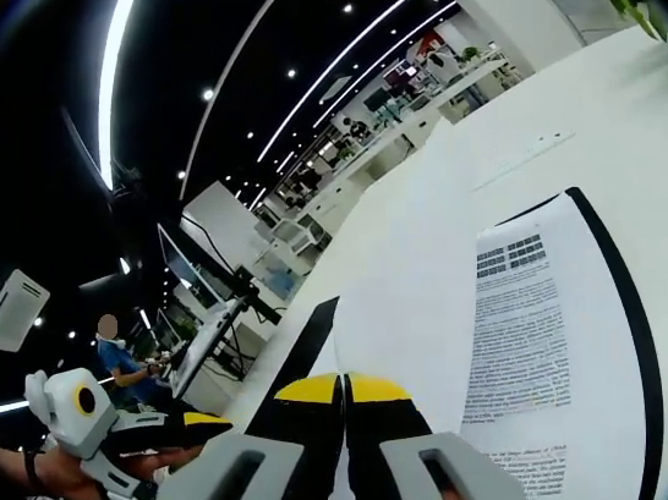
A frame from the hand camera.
- is point (480, 84) behind point (553, 303) depth-wise
Return JSON.
- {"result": true}
- dist point (315, 399) to point (371, 341)? Report lengths in centimetres. Return JSON.
- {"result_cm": 21.4}
- Pick the nearer of point (315, 399) and point (436, 410). Return JSON.
- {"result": "point (315, 399)"}
- Would point (371, 341) be more than 37 cm from the camera in this shot? Return JSON.
- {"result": false}
- Of point (261, 366) and point (297, 307), which lies nearer to the camera? Return JSON.
- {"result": "point (261, 366)"}
